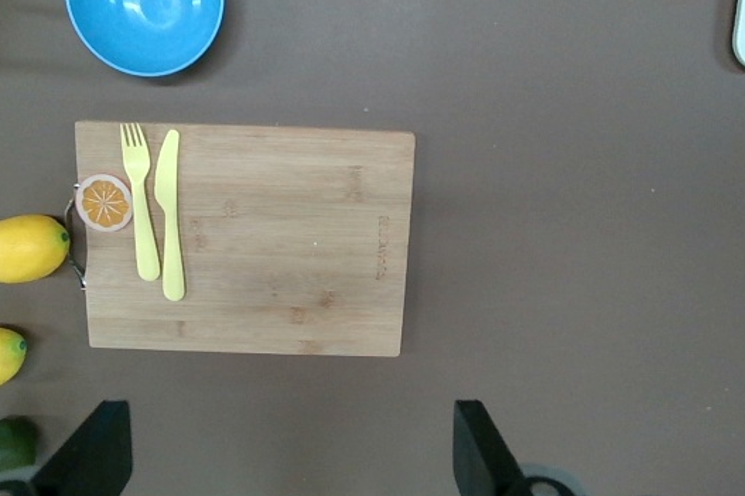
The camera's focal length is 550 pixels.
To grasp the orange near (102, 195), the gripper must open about 5.5 centimeters.
